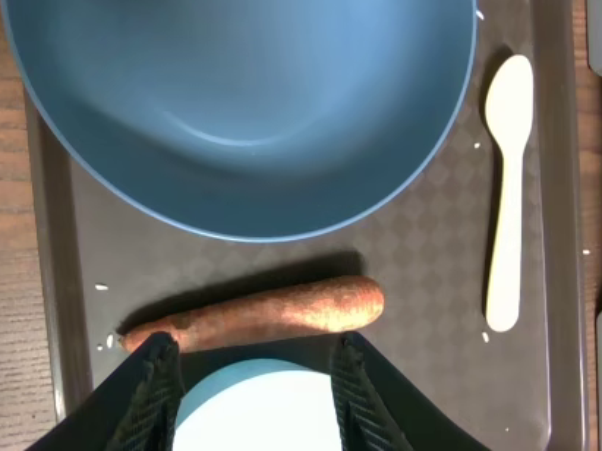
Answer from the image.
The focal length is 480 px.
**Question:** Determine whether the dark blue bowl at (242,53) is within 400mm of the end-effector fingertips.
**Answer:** yes

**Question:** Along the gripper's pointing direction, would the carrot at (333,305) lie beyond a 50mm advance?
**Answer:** yes

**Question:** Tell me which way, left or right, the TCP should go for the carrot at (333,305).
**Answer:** right

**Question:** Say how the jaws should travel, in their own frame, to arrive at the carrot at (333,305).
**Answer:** 40mm to the right / 79mm down / 110mm forward

